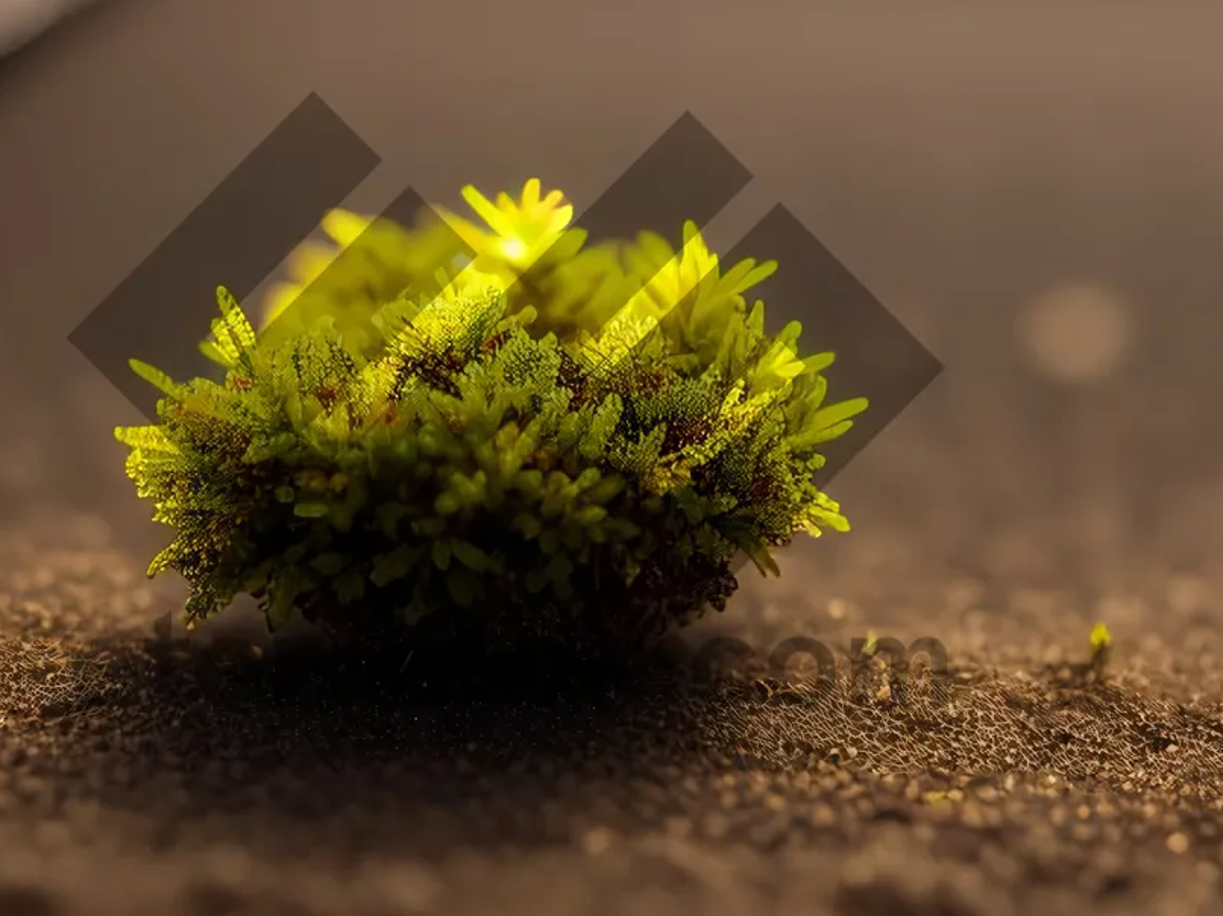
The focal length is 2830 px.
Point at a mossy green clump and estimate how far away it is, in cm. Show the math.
Location: (489, 432)
Opposite edges: (128, 460), (859, 405)
Apparent span = sqrt((859 - 128)**2 + (460 - 405)**2) = 733 px
Physical span ~ 3.9 cm
Distance = focal length * physical span / apparent span = 2830 * 3.9 / 733 = 15.1 cm
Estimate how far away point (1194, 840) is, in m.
0.144
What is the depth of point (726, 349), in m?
0.152
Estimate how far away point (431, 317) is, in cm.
15.1
